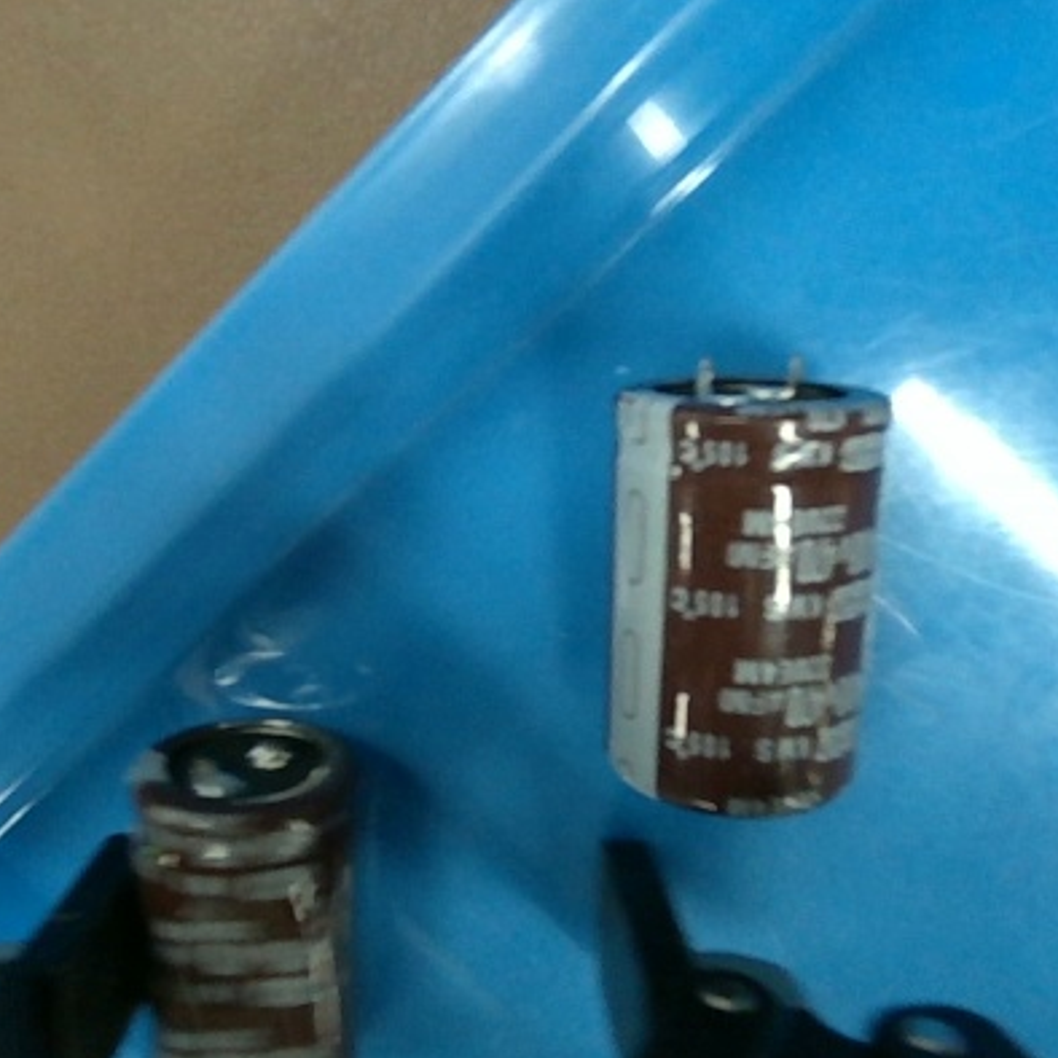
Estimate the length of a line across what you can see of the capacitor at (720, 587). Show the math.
Actual size ~ 2.7 cm
Endpoints: (615, 584), (870, 592)
Size in pixels = sqrt((870 - 615)**2 + (592 - 584)**2) = 255 px
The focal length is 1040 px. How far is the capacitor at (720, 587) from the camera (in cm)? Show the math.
Depth = focal length * actual size / size in pixels = 1040 * 2.7 / 255 = 11.0 cm
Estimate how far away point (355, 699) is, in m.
0.15
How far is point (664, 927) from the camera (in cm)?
12.9
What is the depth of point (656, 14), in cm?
9.4
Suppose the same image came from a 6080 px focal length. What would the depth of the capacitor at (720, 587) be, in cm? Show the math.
Depth = focal length * actual size / size in pixels = 6080 * 2.7 / 255 = 64.4 cm
